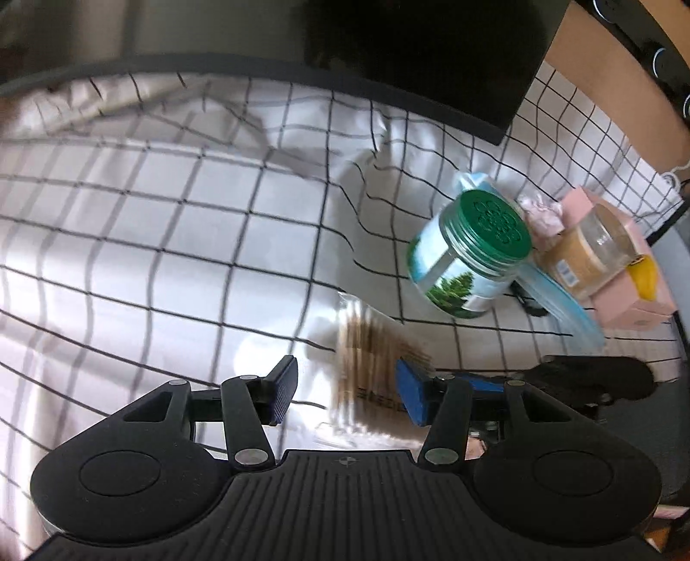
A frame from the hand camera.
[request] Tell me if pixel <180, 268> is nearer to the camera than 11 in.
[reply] yes
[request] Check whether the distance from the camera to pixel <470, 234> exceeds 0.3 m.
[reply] no
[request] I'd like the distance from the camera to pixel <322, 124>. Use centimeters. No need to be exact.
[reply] 30 cm
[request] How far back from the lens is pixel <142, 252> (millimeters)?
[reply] 172 mm
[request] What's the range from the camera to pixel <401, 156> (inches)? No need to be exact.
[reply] 12 in
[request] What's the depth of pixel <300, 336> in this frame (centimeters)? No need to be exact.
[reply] 19 cm
